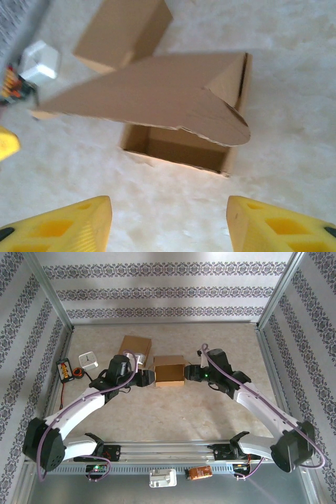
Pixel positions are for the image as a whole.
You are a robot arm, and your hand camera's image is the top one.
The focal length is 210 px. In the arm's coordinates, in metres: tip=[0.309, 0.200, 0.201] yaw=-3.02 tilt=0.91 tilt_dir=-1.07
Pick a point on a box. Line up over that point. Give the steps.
Box: at (176, 150)
Where the gripper would land: (234, 206)
Offset right in the picture ≈ -0.076 m
Offset up in the picture ≈ 0.083 m
Picture right, in the arm's axes = (cos(yaw), sin(yaw)) = (cos(-3.02), sin(-3.02)) = (-0.993, -0.121)
Picture up, in the arm's axes = (-sin(yaw), cos(yaw)) = (0.121, -0.993)
Move = offset right × picture right + offset up × picture up = -0.076 × (-0.993, -0.121) + 0.083 × (0.121, -0.993) = (0.086, -0.073) m
Goal = tip + move = (0.309, 0.200) + (0.086, -0.073) = (0.395, 0.127) m
Distance to move = √(0.086² + (-0.073)²) = 0.113 m
Lined up before moving (within 0.02 m)? 0.113 ≥ 0.02, so no
